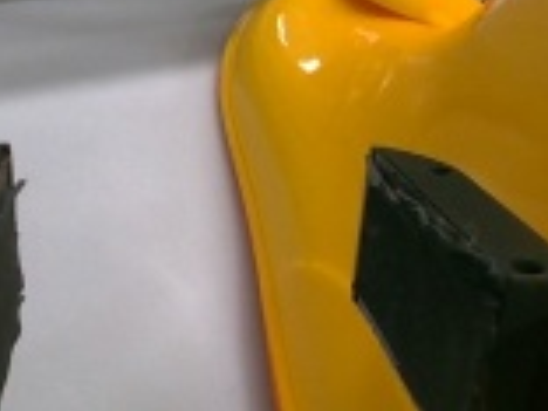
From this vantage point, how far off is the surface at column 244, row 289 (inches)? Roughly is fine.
Somewhere near 8 in.
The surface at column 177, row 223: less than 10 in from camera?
Yes.
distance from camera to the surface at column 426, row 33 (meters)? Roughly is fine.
Roughly 0.22 m from the viewpoint.
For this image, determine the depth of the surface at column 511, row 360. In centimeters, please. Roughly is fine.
The surface at column 511, row 360 sits about 8 cm away.
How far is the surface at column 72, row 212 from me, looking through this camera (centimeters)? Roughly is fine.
The surface at column 72, row 212 sits about 19 cm away.
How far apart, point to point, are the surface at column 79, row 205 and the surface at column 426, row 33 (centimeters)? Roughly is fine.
Just about 11 cm.
